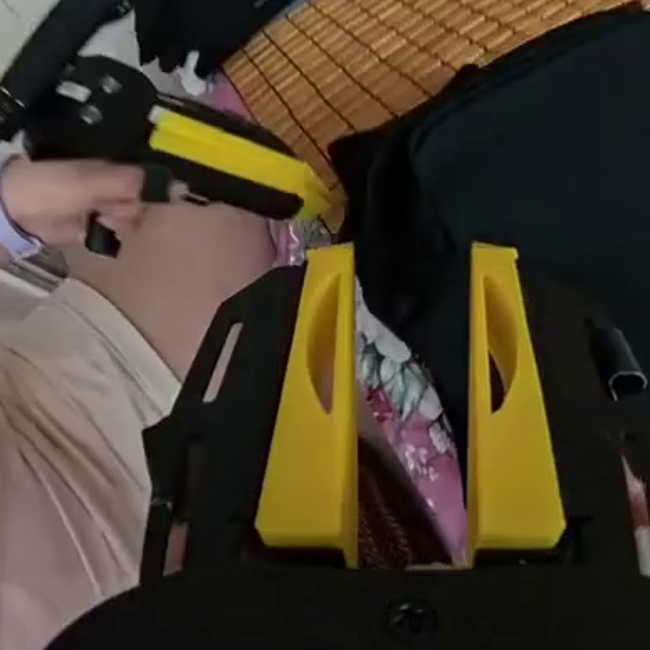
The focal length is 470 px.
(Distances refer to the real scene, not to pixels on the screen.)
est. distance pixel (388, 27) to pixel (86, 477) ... 52.9 cm
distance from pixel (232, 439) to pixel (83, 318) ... 32.6 cm
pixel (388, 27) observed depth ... 47.1 cm
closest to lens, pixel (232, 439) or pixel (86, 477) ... pixel (232, 439)
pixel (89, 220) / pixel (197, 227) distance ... 18.3 cm
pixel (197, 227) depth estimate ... 42.9 cm
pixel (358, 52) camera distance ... 47.7 cm
